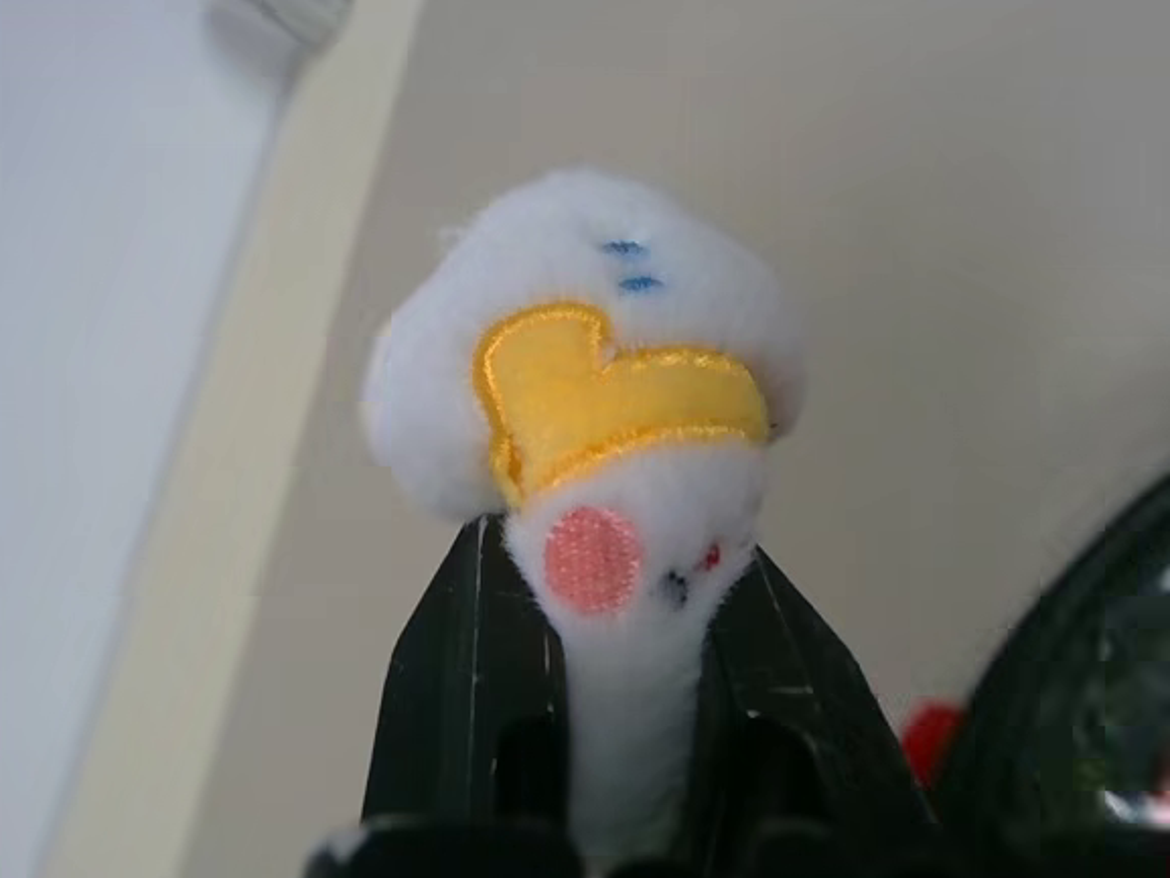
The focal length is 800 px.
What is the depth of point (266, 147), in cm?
63.7
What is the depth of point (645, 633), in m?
0.06
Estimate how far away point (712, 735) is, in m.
0.06
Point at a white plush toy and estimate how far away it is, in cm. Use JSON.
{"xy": [591, 378], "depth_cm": 7.0}
